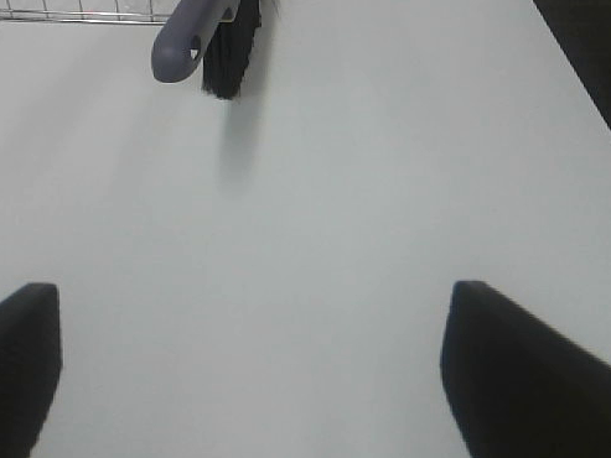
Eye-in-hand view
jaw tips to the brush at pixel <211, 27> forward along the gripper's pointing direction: 340 mm
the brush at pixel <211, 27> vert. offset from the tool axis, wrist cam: up 7 mm
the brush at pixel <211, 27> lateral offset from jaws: left 21 mm
